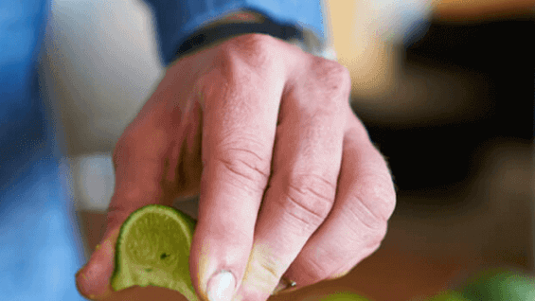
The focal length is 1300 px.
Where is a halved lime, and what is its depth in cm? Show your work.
Pixel: (155, 251)
Endpoints: (148, 205), (162, 287)
Apparent size = √((162 - 148)² + (287 - 205)²) = 83 px
Actual size ≈ 3.1 cm
Distance from the camera = focal length × actual size / apparent size = 1300 × 3.1 / 83 = 48.6 cm
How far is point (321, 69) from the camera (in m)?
0.505
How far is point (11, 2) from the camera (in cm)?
62.4
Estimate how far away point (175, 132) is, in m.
0.511
